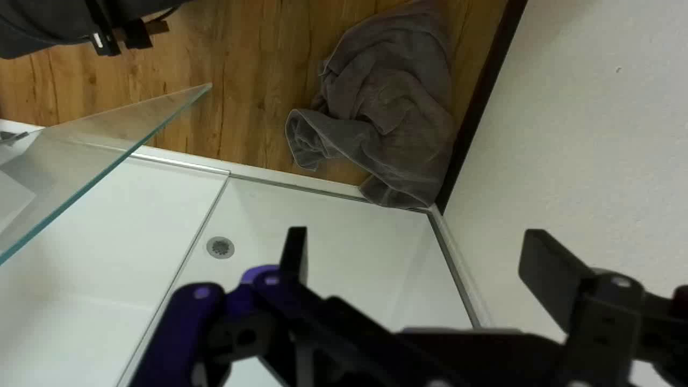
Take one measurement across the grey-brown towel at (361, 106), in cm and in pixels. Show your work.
Real size ≈ 52.4 cm
Endpoints: (292, 110), (450, 102)
Apparent size = sqrt((450 - 292)^2 + (110 - 102)^2) = 158 px
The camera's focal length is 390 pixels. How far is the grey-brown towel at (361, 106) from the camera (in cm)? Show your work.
Depth = focal length * real size / apparent size = 390 * 52.4 / 158 = 129.3 cm
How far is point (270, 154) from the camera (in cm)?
141.6
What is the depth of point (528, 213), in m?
0.929
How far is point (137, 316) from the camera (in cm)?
99.4
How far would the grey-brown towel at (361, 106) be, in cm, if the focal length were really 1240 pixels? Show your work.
Depth = focal length * real size / apparent size = 1240 * 52.4 / 158 = 411.2 cm
